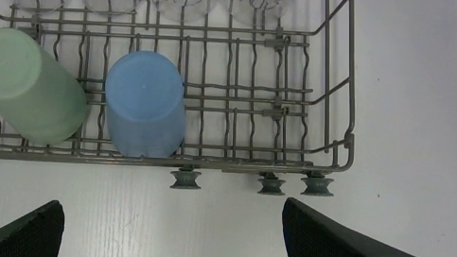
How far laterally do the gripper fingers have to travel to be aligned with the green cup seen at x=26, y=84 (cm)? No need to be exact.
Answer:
Left: 11 cm
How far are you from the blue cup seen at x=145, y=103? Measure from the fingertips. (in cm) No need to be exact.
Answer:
About 15 cm
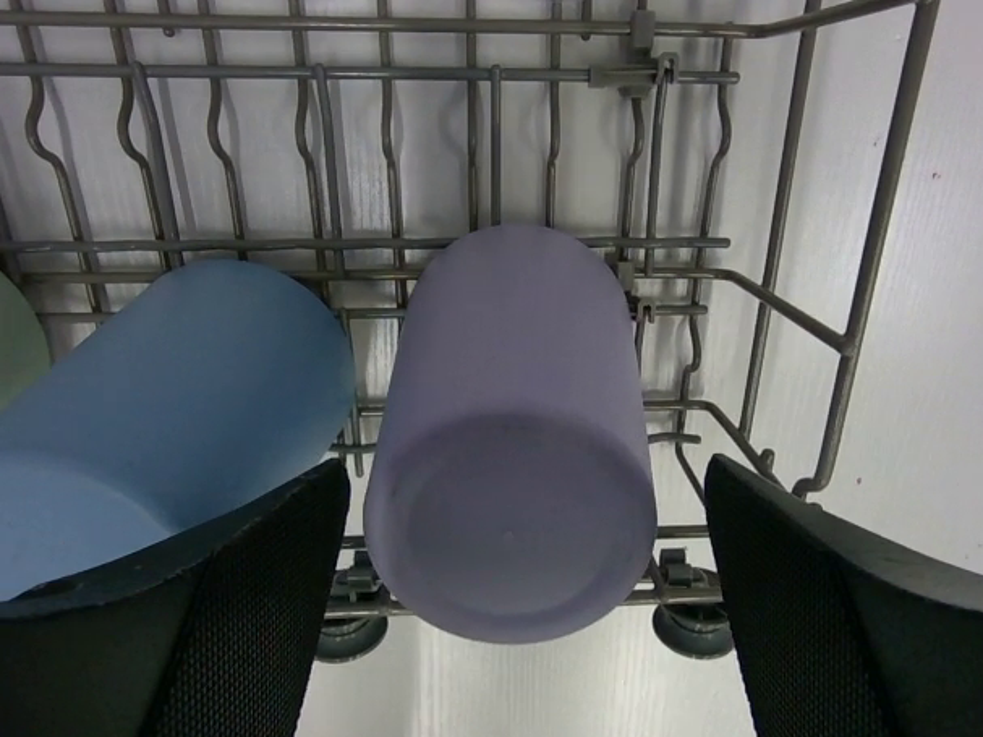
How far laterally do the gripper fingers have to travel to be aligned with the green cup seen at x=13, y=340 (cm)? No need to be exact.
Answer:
Left: 18 cm
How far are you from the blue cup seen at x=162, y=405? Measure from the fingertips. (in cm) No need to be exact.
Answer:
About 8 cm
